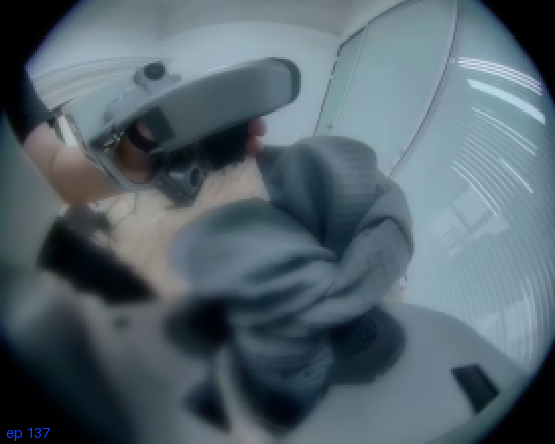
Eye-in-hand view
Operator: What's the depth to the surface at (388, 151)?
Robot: About 564 millimetres.
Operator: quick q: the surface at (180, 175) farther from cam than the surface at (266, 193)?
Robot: No.
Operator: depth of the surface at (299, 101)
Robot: About 1700 millimetres.
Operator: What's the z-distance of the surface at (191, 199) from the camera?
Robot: About 124 millimetres.
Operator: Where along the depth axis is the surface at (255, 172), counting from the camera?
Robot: About 2195 millimetres.
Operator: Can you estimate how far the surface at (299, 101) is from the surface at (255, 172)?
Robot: About 1421 millimetres.
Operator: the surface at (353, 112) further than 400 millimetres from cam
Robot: Yes.
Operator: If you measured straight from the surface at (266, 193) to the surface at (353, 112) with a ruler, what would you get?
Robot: About 1435 millimetres.
